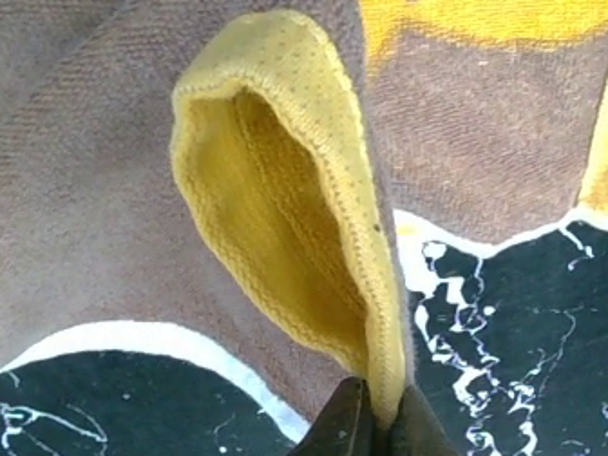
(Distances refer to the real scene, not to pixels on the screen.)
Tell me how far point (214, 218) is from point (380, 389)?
40 mm

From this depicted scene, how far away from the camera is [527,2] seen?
0.196 m

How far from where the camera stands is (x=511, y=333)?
303 mm

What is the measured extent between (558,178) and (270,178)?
131 millimetres

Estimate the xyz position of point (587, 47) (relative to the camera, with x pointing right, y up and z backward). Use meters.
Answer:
(0.077, 0.049, -0.208)

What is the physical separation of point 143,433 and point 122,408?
0.018m

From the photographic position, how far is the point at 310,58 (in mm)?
120

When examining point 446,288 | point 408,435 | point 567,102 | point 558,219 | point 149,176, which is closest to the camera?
point 408,435

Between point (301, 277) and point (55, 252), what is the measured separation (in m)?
0.099

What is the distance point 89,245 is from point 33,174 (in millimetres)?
25

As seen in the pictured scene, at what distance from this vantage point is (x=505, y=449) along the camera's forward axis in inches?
14.23

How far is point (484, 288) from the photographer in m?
0.282

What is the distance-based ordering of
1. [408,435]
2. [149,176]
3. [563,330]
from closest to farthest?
[408,435], [149,176], [563,330]

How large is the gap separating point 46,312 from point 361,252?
0.137 meters

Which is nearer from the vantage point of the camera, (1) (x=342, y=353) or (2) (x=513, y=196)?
(1) (x=342, y=353)

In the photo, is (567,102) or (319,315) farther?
(567,102)

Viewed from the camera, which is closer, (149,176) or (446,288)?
(149,176)

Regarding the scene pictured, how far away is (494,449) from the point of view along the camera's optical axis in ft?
1.179

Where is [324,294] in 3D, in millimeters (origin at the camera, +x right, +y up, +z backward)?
(4, -12, -139)

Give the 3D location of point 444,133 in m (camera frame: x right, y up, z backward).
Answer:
(0.040, 0.027, -0.221)

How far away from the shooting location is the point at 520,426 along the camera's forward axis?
0.350 meters

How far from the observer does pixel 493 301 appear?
288mm

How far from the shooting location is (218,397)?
11.62 inches
